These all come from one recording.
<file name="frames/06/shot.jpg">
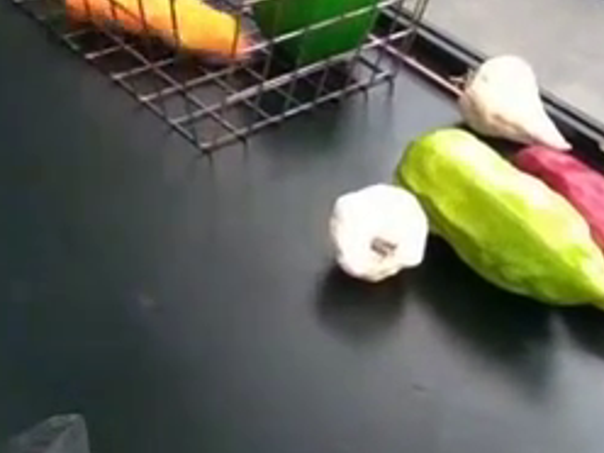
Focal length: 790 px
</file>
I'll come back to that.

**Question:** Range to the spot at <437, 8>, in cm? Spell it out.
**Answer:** two hundred seventy centimetres

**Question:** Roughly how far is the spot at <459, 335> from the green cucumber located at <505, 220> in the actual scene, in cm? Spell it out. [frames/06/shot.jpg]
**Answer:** six centimetres

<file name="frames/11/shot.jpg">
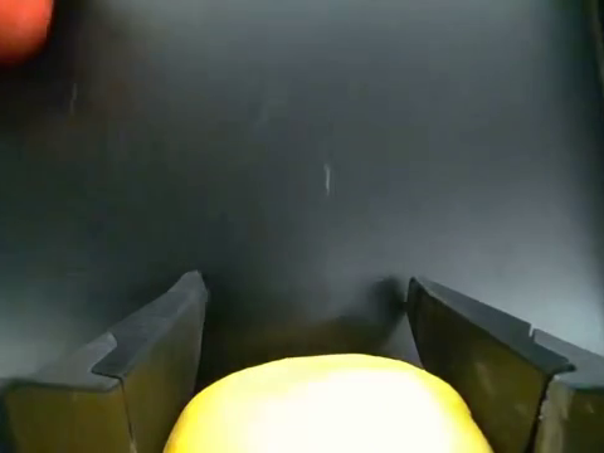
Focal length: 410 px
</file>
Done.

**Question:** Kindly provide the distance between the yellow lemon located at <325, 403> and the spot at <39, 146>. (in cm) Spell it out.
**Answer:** ten centimetres

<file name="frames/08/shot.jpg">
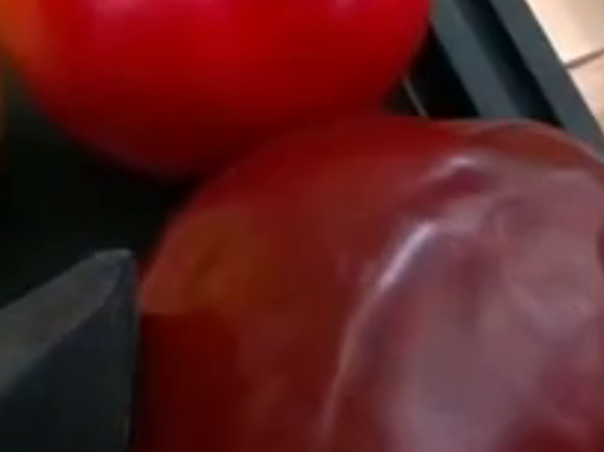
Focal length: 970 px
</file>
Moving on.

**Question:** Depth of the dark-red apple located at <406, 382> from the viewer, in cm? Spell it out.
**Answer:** nine centimetres

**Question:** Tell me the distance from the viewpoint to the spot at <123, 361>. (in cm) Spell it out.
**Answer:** ten centimetres

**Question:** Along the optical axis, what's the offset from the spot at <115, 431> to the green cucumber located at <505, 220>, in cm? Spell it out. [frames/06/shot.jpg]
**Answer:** seven centimetres

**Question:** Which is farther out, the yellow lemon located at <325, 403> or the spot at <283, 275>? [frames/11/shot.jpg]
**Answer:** the spot at <283, 275>

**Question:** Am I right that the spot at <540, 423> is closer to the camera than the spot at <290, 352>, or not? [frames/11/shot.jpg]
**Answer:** yep

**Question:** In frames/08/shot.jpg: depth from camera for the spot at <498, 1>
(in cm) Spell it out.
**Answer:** seventeen centimetres

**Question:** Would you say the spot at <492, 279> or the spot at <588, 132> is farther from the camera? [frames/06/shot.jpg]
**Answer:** the spot at <588, 132>

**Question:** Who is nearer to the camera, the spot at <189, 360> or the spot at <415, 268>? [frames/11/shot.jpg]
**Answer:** the spot at <189, 360>

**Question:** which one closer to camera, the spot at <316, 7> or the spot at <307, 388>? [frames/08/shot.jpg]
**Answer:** the spot at <307, 388>

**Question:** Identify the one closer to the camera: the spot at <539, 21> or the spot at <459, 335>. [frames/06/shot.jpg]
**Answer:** the spot at <459, 335>

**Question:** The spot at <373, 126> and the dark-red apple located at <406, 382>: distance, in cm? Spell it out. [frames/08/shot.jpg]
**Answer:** four centimetres

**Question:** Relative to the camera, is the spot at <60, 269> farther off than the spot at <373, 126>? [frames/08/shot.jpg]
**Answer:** yep

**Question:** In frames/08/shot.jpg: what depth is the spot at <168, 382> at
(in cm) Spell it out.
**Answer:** ten centimetres

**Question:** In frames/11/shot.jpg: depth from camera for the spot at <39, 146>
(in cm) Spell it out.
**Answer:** eleven centimetres

